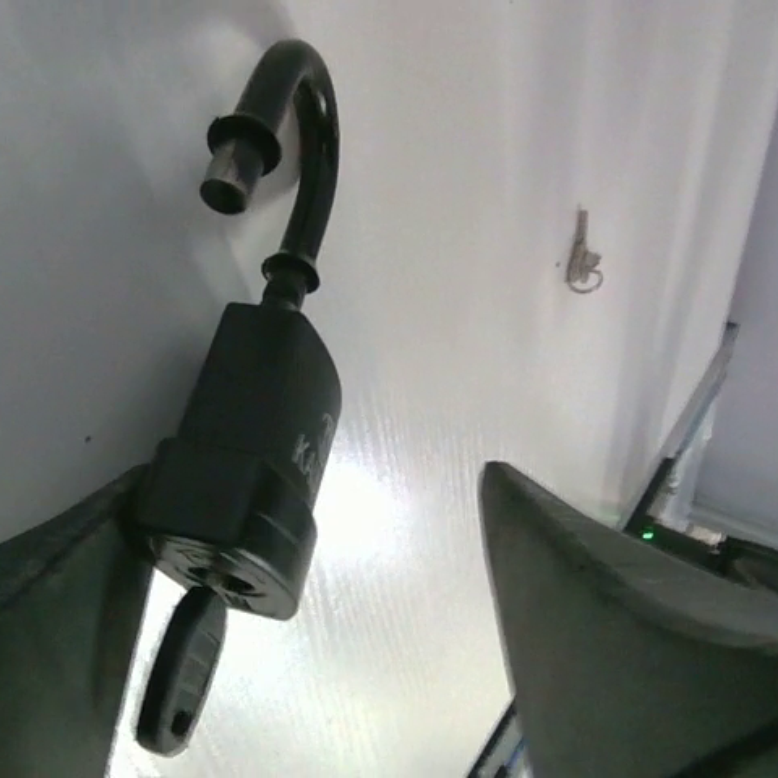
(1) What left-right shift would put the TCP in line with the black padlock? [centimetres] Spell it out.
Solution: one centimetre to the left
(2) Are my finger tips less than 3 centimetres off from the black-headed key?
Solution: no
